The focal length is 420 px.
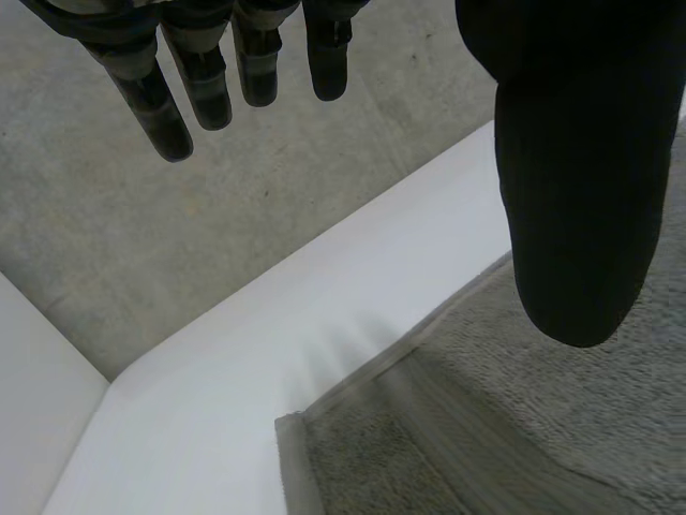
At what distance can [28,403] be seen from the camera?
1.512 ft

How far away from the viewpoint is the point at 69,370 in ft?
1.830

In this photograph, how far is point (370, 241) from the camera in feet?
1.698

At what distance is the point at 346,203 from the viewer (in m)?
0.675

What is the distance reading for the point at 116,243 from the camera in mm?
600

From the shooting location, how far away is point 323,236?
655 mm

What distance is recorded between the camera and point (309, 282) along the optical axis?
512mm

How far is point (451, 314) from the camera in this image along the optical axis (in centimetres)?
29.8

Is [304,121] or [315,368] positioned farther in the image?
[304,121]

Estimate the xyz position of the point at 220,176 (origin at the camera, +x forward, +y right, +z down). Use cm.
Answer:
(61.7, -18.2, -12.4)

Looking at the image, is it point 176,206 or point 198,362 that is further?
point 176,206

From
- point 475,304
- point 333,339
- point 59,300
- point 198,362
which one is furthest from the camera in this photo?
point 59,300

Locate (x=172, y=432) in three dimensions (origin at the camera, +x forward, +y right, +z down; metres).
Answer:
(0.378, -0.155, 0.155)

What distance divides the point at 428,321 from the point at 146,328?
49.2 centimetres

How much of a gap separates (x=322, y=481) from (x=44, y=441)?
15.06 inches

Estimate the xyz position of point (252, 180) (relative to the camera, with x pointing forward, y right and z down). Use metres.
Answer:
(0.630, -0.137, -0.120)

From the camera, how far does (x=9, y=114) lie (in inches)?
21.04

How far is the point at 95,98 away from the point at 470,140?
0.545 meters

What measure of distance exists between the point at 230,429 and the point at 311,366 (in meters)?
0.079

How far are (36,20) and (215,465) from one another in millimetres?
577

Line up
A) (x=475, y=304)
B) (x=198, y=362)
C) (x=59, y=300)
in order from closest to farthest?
1. (x=475, y=304)
2. (x=198, y=362)
3. (x=59, y=300)

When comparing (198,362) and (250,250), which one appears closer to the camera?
(198,362)

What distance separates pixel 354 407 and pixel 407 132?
0.513 meters
